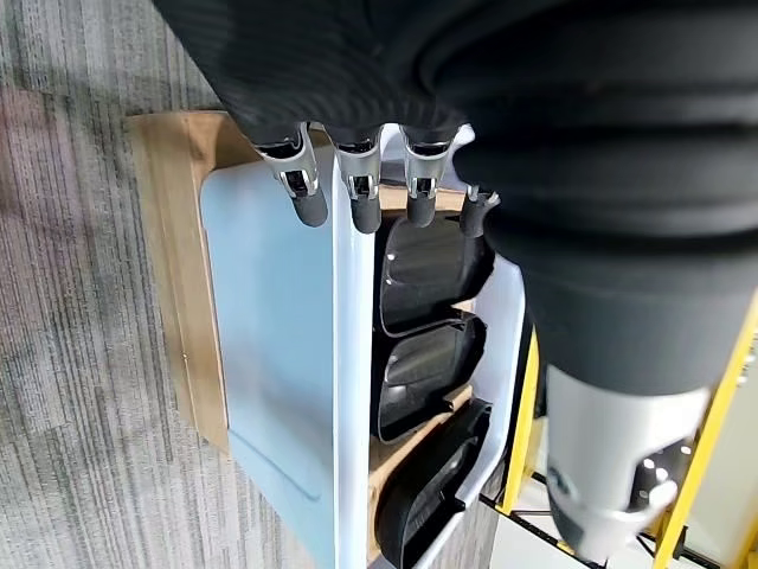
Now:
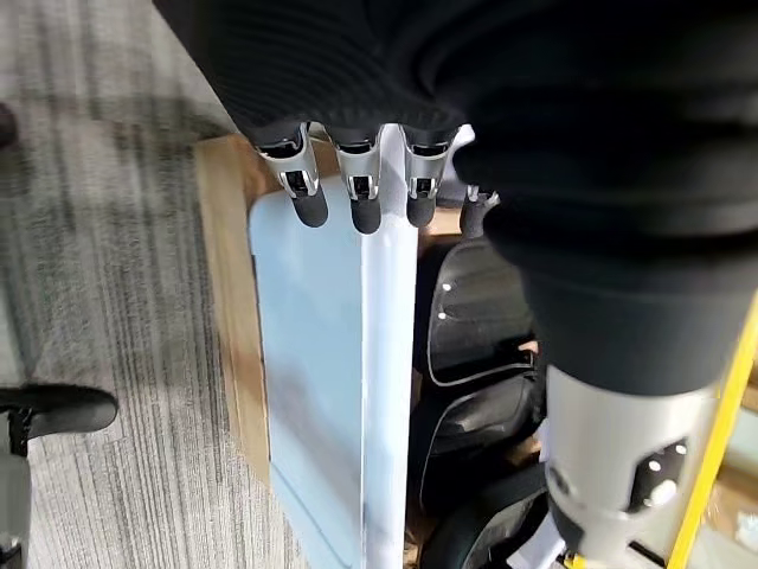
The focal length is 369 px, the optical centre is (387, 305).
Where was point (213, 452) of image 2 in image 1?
[162, 432]
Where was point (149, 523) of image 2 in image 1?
[99, 508]
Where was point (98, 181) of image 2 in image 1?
[27, 155]
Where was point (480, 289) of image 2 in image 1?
[419, 258]
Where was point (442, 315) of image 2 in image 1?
[389, 281]
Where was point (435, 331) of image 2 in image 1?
[384, 294]
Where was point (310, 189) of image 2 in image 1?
on the gripper
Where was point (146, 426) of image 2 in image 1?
[89, 409]
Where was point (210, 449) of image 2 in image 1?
[158, 430]
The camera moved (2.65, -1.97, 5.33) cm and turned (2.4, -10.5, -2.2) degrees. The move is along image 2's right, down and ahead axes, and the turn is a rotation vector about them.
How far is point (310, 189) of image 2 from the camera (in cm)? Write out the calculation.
Same point in image 1: it moves with the camera, so can't triangulate
Depth ≈ 15.2 cm
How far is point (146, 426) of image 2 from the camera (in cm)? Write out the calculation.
Same point in image 1: (89, 409)
Lens distortion: small
Corrected for the turn = (89, 409) rotated by (-2.4, 10.5, 2.2) degrees = (181, 403)
Shift in x = 181 - 146 = 35 px
Pixels from centre = 181 - 387 = -206 px
Depth = (focal length * move right - pixels from centre * move ahead) / shift = (369 * 2.65 - (-206) * 5.33) / 35 = (977.85 - (-1097.98)) / 35 = 2075.83 / 35 = 59.3 cm
